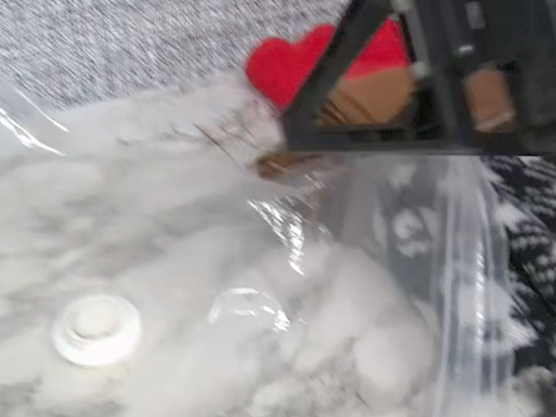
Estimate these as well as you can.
[INFO] required jaw opening for the round white valve cap at pixel 95,328: 5.4 centimeters
